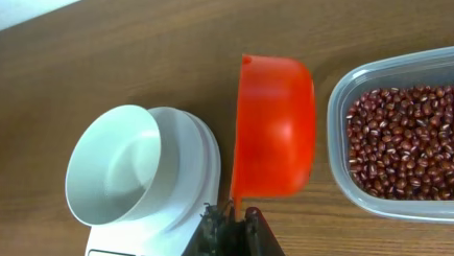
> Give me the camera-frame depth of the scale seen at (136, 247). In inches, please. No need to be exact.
Approx. 14 inches.
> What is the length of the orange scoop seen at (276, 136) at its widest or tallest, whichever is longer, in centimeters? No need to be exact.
Approx. 4 centimeters.
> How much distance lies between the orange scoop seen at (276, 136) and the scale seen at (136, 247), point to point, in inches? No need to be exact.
Approx. 12 inches.
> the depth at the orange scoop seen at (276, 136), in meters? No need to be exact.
Approx. 0.10 meters.
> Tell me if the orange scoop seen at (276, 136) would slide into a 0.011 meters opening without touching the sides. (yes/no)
No.
